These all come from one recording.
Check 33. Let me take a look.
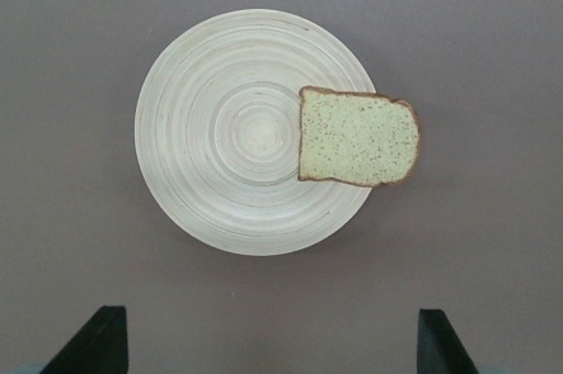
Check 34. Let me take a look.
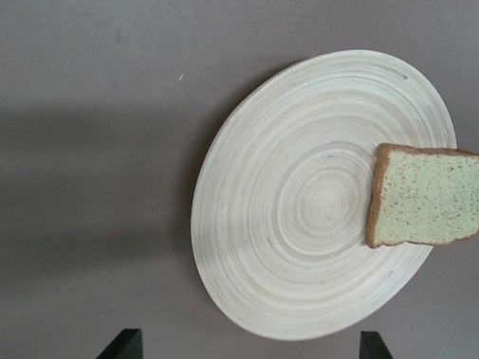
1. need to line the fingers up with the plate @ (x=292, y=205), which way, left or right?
Pretty sure it's right.
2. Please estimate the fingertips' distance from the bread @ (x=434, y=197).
Around 30.0 cm, I'd say.
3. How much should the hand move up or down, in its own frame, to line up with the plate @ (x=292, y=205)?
Just 3.8 cm up.
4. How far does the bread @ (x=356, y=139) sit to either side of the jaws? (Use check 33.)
Roughly 6.8 cm to the right.
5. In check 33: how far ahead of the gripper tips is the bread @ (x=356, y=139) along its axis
About 41.3 cm, forward only.
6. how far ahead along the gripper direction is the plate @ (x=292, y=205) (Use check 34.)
About 21.1 cm along the axis.
